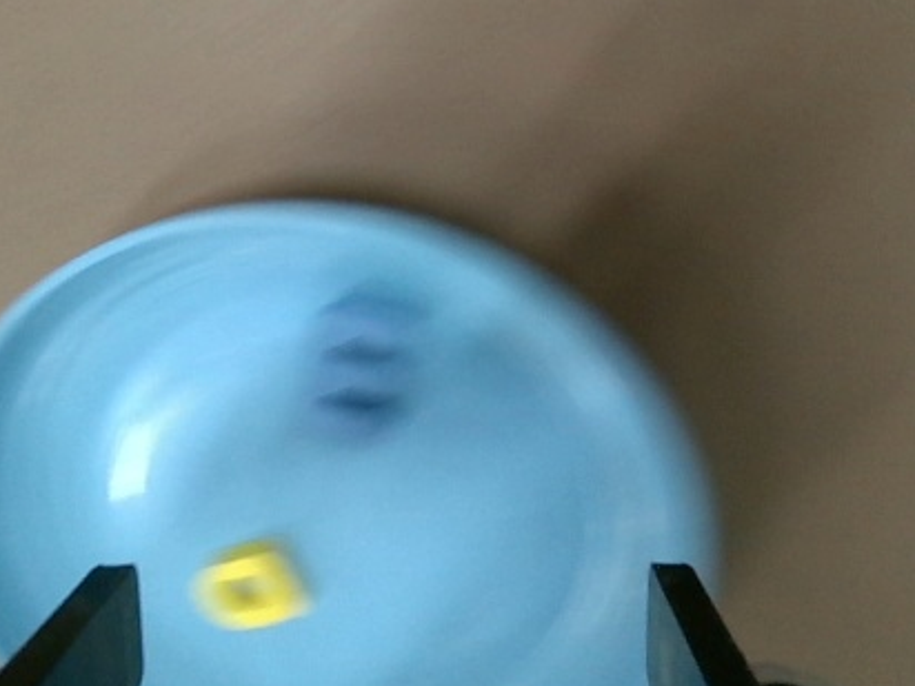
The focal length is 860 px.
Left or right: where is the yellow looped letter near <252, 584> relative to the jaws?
To reach the yellow looped letter near <252, 584>, the hand has to go left.
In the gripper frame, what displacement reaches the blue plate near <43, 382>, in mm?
The hand-frame displacement from the fingertips to the blue plate near <43, 382> is 97 mm to the left, 24 mm up and 63 mm forward.
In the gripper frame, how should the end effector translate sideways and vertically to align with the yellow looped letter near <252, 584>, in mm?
The alignment correction needed for the yellow looped letter near <252, 584> in the gripper's frame is 47 mm to the left and 39 mm down.
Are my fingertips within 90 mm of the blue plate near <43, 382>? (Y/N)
N
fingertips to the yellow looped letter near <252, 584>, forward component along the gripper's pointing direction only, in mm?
The forward offset of the yellow looped letter near <252, 584> from the gripper's fingertips along the approach axis is 79 mm.
